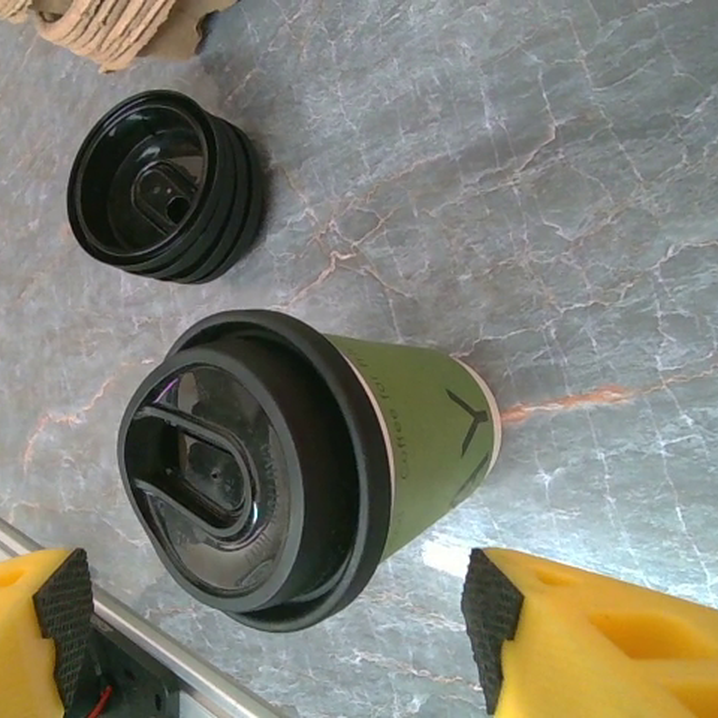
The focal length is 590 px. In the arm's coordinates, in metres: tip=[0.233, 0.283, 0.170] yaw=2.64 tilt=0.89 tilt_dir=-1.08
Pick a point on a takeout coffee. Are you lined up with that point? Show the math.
Takeout coffee: pixel (418, 434)
Where the gripper would land if it went straight down: (595, 449)
Gap right in the image ≈ -0.020 m
Gap up in the image ≈ 0.013 m
Image right, in the arm's axes = (cos(yaw), sin(yaw)) = (cos(2.64), sin(2.64)) = (-0.877, 0.481)
Image up, in the arm's axes = (-sin(yaw), cos(yaw)) = (-0.481, -0.877)
Move = gap right × image right + gap up × image up = -0.020 × (-0.877, 0.481) + 0.013 × (-0.481, -0.877) = (0.011, -0.021) m
Goal = tip + move = (0.233, 0.283) + (0.011, -0.021) = (0.244, 0.262) m
Length of the move = √(0.011² + (-0.021)²) = 0.024 m
Lined up (within 0.02 m)? 0.024 ≥ 0.02, so no
